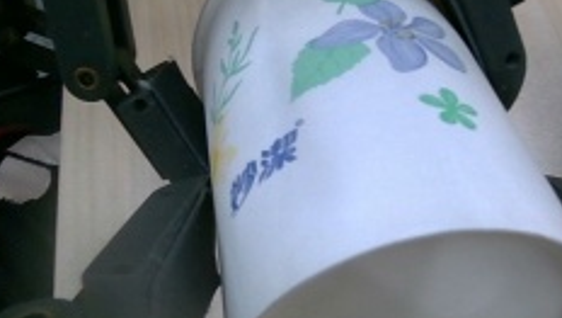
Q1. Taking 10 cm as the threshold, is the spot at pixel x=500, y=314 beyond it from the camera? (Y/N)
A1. N

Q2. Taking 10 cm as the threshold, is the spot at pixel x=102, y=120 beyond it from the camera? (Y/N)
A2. Y

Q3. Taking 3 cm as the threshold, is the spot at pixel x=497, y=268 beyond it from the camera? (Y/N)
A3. Y

